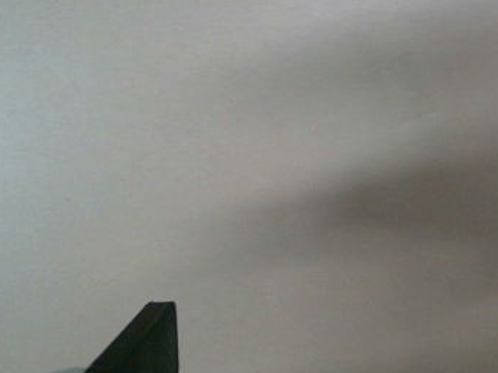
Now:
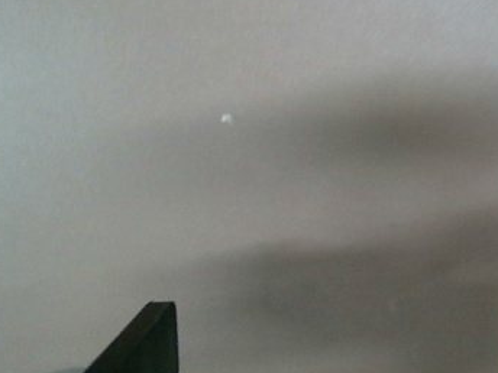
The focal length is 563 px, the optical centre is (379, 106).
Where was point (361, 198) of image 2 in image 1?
[32, 336]
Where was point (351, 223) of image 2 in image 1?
[30, 353]
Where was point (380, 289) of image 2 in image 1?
out of view
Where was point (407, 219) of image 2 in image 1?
[65, 347]
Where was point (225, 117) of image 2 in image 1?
out of view
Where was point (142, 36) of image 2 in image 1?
out of view
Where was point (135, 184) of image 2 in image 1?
out of view
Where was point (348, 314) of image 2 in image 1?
out of view
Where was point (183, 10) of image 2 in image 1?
out of view
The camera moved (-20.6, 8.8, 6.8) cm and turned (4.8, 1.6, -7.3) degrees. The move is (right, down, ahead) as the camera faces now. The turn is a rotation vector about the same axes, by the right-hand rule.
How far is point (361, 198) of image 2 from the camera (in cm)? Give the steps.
In image 1: (32, 336)
Lens distortion: small
Without the rotation = (32, 336) rotated by (-4.8, -1.6, 7.3) degrees = (-34, 348)
Parallax in x = -34 - 361 = -395 px
Pixels from centre = -34 - 379 = -413 px
Depth = (focal length * move right - pixels from centre * move ahead) / parallax = (563 * (-20.6) - (-413) * 6.8) / (-395) = (-11597.8 - (-2808.4)) / (-395) = -8789.4 / (-395) = 22.3 cm
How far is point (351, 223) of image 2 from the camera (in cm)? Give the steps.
In image 1: (30, 353)
Lens distortion: small
Without the rotation = (30, 353) rotated by (-4.8, -1.6, 7.3) degrees = (-40, 366)
Parallax in x = -40 - 351 = -391 px
Pixels from centre = -40 - 379 = -419 px
Depth = (focal length * move right - pixels from centre * move ahead) / parallax = (563 * (-20.6) - (-419) * 6.8) / (-391) = (-11597.8 - (-2849.2)) / (-391) = -8748.6 / (-391) = 22.4 cm
